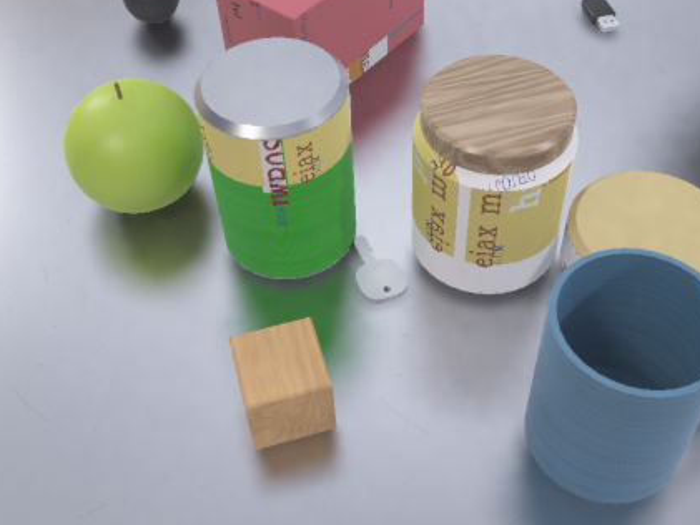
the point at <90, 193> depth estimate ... 484 mm
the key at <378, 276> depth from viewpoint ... 475 mm
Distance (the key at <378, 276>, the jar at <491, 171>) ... 103 mm
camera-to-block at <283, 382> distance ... 394 mm
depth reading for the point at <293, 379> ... 395 mm
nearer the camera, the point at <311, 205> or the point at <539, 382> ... the point at <539, 382>
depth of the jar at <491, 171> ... 398 mm
